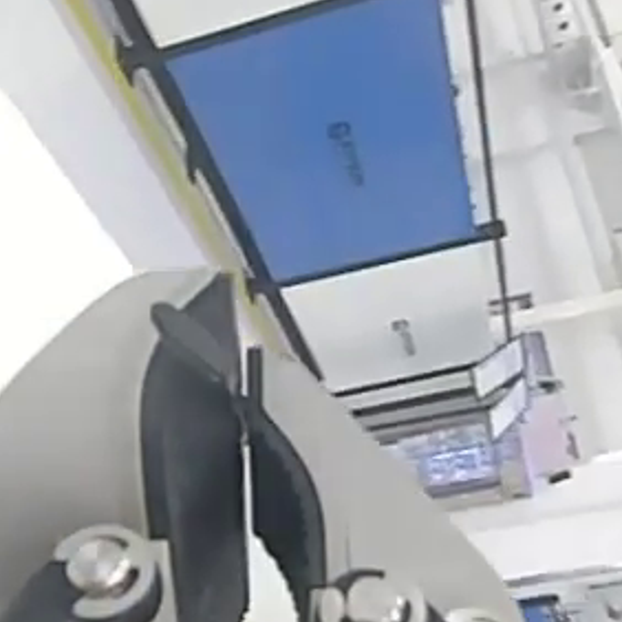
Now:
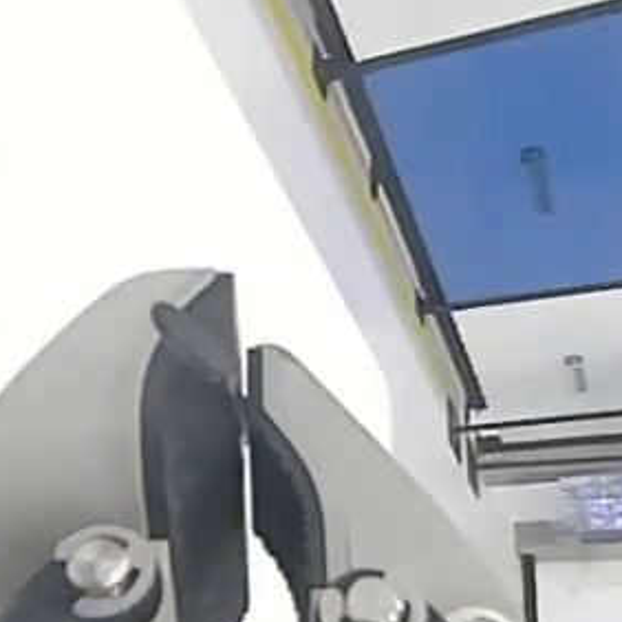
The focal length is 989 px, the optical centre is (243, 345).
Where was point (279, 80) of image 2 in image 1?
[82, 71]
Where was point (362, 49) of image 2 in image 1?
[164, 35]
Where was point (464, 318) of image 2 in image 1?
[292, 294]
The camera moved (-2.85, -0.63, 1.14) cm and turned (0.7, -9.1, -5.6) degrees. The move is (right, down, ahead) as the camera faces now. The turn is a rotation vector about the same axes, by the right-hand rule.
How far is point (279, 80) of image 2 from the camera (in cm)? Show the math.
In image 1: (82, 71)
Lens distortion: small
With the camera's turn undone = (82, 71) rotated by (-0.7, 9.1, 5.6) degrees = (267, 80)
Parallax in x = 267 - 279 = -12 px
Pixels from centre = 267 - 243 = 24 px
Depth = (focal length * move right - pixels from centre * move ahead) / parallax = (989 * (-2.85) - 24 * 1.14) / (-12) = (-2818.65 - 27.36) / (-12) = -2846.01 / (-12) = 237.2 cm
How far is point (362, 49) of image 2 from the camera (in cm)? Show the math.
In image 1: (164, 35)
Lens distortion: small
With the camera's turn undone = (164, 35) rotated by (-0.7, 9.1, 5.6) degrees = (351, 49)
Parallax in x = 351 - 362 = -11 px
Pixels from centre = 351 - 243 = 108 px
Depth = (focal length * move right - pixels from centre * move ahead) / parallax = (989 * (-2.85) - 108 * 1.14) / (-11) = (-2818.65 - 123.12) / (-11) = -2941.77 / (-11) = 267.4 cm
